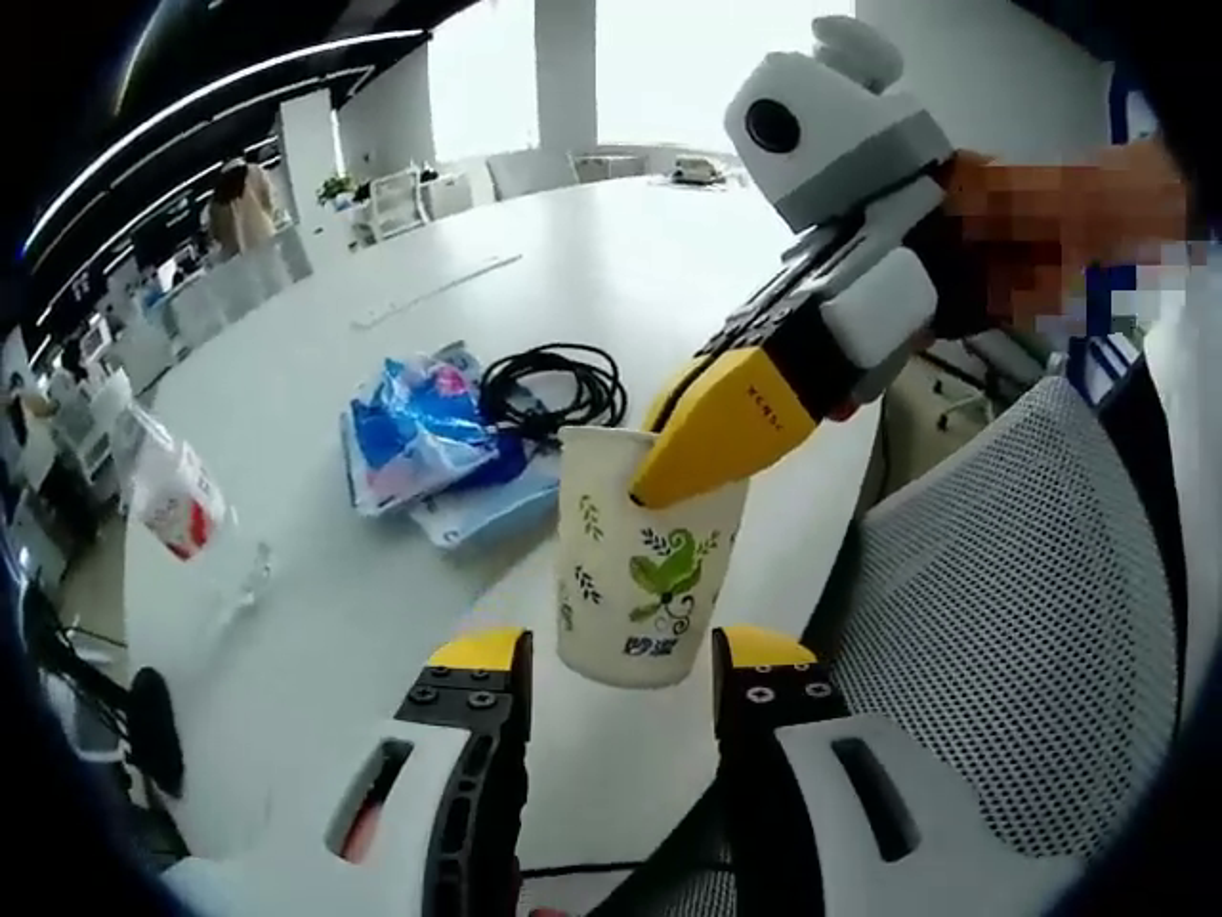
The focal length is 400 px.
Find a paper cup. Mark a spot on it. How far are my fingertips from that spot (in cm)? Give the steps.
Where the fingertips would meet: pixel (615, 611), depth ≈ 12.4 cm
Paper cup: pixel (638, 572), depth ≈ 11.3 cm
Forward = object depth − fingertip depth = 11.3 − 12.4 = -1.1 cm
Right of the fingertips ≈ 0.7 cm
Down from the fingertips ≈ -1.7 cm
Distance = √(forward² + right² + down²) = √((-1.1)² + 0.7² + (-1.7)²) = 2.1 cm
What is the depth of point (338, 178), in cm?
221.1
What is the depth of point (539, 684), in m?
0.17
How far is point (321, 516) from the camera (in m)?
0.23
